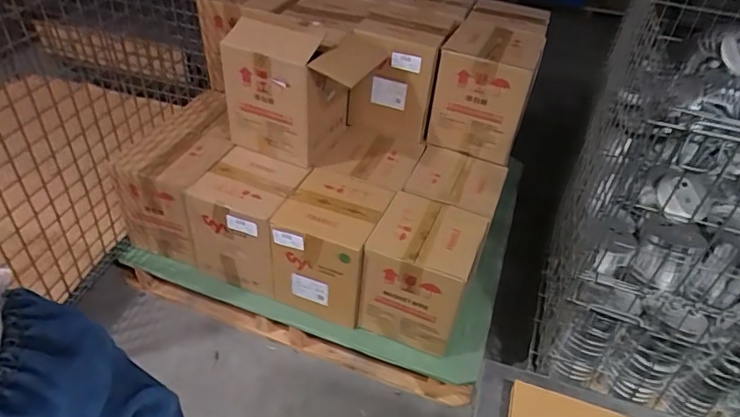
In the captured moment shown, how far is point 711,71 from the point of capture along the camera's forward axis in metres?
1.372

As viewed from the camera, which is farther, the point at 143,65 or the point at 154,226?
the point at 143,65

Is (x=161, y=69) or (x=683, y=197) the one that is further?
(x=161, y=69)

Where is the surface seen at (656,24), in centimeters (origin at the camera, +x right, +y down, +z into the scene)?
(92.0, -59.2, 163.3)

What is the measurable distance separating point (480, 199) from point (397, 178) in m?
0.206

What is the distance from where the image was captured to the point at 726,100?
1.317 m

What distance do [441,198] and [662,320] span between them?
1.721ft

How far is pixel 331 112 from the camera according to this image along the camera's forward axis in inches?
51.55

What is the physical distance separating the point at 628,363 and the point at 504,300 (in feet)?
2.083

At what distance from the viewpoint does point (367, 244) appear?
1086 mm

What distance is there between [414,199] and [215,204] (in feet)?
1.489

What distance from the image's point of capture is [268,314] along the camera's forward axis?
49.25 inches

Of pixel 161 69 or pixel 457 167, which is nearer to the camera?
pixel 457 167

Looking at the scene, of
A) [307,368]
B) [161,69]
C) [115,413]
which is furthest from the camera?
[161,69]

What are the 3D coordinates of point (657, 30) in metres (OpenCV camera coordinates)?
(0.922, -0.571, 1.631)

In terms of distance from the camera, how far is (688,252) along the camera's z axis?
42.94 inches

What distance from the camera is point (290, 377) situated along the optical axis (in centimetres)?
124.3

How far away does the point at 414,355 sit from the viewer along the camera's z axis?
1167 mm

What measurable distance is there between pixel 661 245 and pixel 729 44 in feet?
2.054

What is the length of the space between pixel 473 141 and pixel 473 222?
27.0cm

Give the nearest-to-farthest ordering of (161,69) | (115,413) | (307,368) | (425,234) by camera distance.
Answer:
1. (115,413)
2. (425,234)
3. (307,368)
4. (161,69)

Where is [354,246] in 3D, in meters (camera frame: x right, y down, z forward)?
(-0.033, 0.080, 1.073)

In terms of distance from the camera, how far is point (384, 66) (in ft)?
4.063
